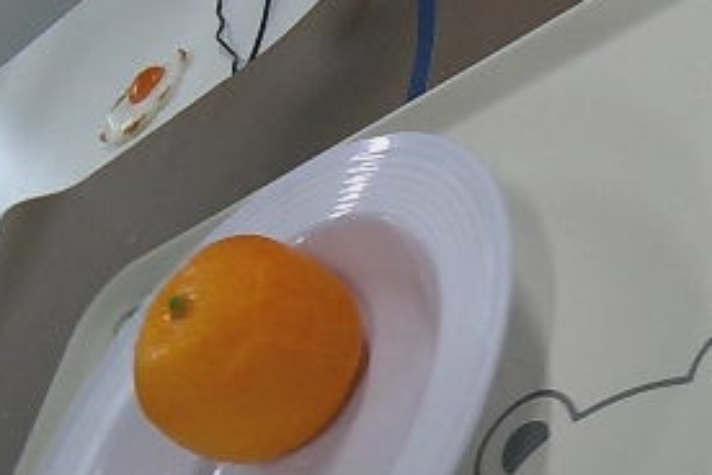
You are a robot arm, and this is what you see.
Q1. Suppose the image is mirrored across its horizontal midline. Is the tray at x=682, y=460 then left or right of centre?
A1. right

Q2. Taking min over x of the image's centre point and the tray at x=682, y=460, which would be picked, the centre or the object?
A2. the centre

